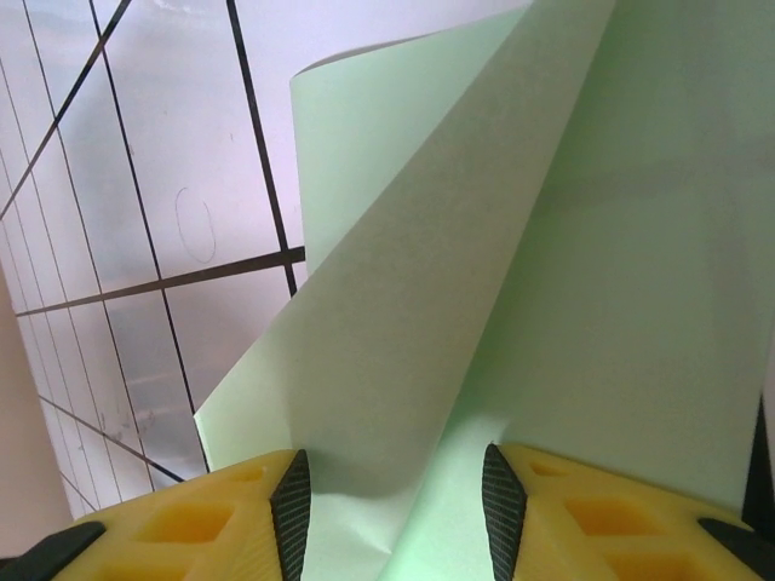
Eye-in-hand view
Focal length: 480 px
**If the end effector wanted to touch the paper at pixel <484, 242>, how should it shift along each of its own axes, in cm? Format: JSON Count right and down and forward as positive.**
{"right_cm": 1.4, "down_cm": -4.5, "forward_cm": 0.6}

